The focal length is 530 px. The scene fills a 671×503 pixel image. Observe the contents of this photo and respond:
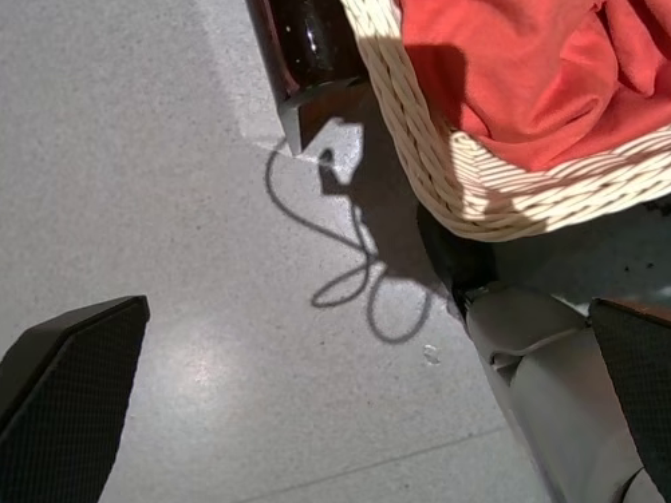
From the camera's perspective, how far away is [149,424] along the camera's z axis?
2.113ft

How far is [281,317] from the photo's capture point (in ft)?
1.96

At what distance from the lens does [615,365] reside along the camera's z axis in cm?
9.4

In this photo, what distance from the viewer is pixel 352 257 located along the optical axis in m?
0.57

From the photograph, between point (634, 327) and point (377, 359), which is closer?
point (634, 327)

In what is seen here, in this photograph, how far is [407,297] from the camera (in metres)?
0.57

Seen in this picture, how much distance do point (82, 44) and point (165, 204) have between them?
19.8 cm

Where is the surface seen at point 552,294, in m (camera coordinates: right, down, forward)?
(0.223, 0.045, 0.552)

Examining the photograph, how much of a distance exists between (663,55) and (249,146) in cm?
40.5

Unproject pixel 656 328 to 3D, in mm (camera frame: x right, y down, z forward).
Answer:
(49, 12, 82)

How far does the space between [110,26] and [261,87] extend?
185 mm

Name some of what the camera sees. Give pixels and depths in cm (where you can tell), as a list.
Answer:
- grey floor (87,138): 59.3 cm
- basket (514,193)

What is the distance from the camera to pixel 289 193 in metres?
0.57

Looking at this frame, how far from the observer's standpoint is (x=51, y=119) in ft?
1.96

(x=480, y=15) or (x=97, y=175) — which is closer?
(x=480, y=15)

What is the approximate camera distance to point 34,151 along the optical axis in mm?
606

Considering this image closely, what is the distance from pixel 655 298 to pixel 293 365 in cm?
38.2

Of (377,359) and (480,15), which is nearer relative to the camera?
(480,15)
